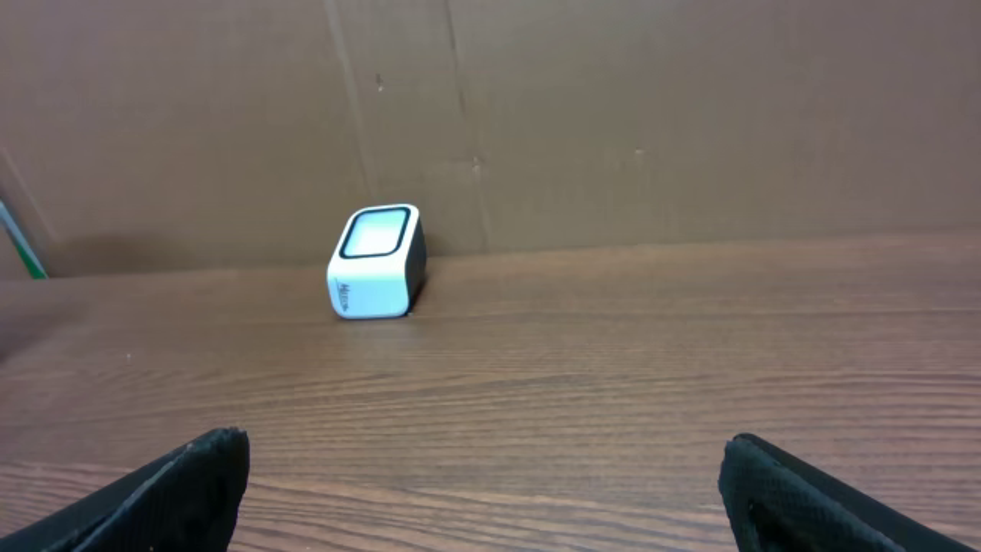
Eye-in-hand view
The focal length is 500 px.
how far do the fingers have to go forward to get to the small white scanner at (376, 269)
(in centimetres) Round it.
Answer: 40
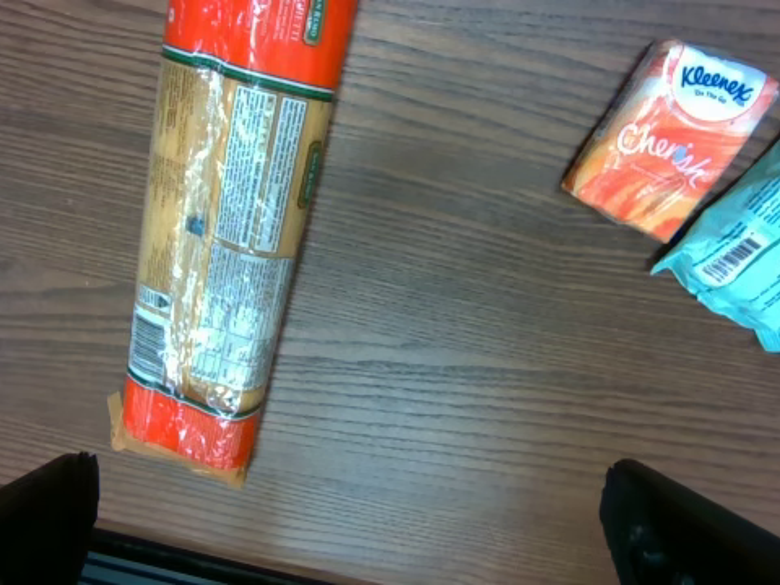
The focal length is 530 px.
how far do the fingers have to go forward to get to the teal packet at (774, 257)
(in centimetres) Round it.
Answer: 15
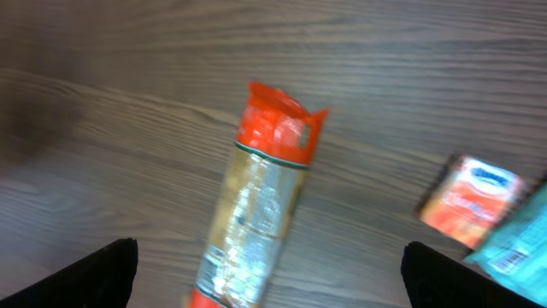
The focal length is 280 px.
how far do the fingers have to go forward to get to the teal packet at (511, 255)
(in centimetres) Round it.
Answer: 12
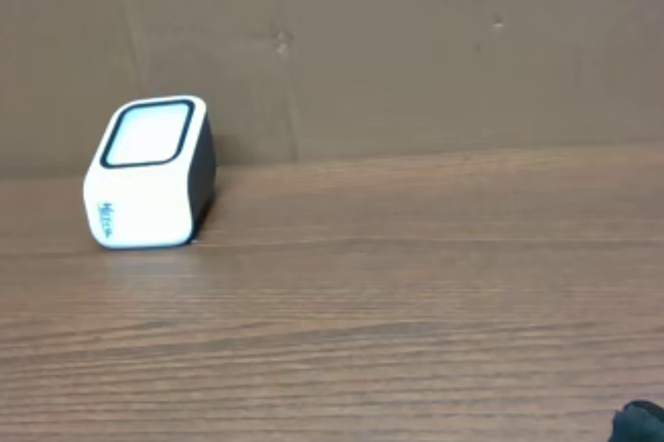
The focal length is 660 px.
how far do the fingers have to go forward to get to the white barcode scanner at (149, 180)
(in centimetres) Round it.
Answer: 40
